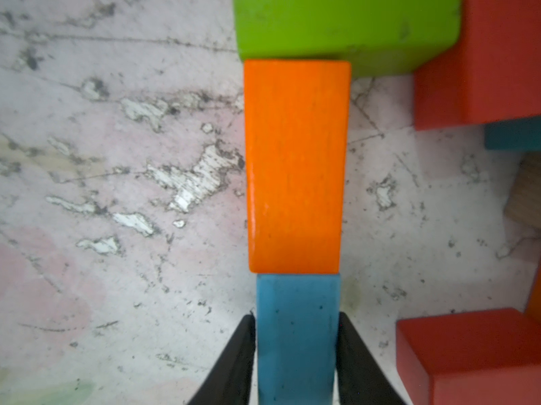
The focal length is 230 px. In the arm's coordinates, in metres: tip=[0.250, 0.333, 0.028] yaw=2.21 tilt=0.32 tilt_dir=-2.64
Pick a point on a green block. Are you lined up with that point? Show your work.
Green block: at (387, 35)
Going straight down, the gripper lands at: (292, 328)
Gap right in the image ≈ 0.024 m
Gap up in the image ≈ 0.096 m
Image right, in the arm's axes = (cos(yaw), sin(yaw)) = (cos(2.21), sin(2.21)) = (-0.597, 0.803)
Image up, in the arm's axes = (-sin(yaw), cos(yaw)) = (-0.803, -0.597)
Move = gap right × image right + gap up × image up = 0.024 × (-0.597, 0.803) + 0.096 × (-0.803, -0.597) = (-0.091, -0.038) m
New position = tip + move = (0.250, 0.333) + (-0.091, -0.038) = (0.159, 0.295) m
Length of the move = √((-0.091)² + (-0.038)²) = 0.099 m
Lined up (within 0.02 m)? 0.099 ≥ 0.02, so no
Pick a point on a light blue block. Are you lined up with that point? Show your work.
Light blue block: at (298, 300)
Going straight down, the gripper lands at: (292, 328)
Gap right in the image ≈ 0.001 m
Gap up in the image ≈ 0.022 m
Image right, in the arm's axes = (cos(yaw), sin(yaw)) = (cos(2.21), sin(2.21)) = (-0.597, 0.803)
Image up, in the arm's axes = (-sin(yaw), cos(yaw)) = (-0.803, -0.597)
Move = gap right × image right + gap up × image up = 0.001 × (-0.597, 0.803) + 0.022 × (-0.803, -0.597) = (-0.018, -0.012) m
New position = tip + move = (0.250, 0.333) + (-0.018, -0.012) = (0.232, 0.321) m
Length of the move = √((-0.018)² + (-0.012)²) = 0.022 m
Lined up (within 0.02 m)? 0.022 ≥ 0.02, so no
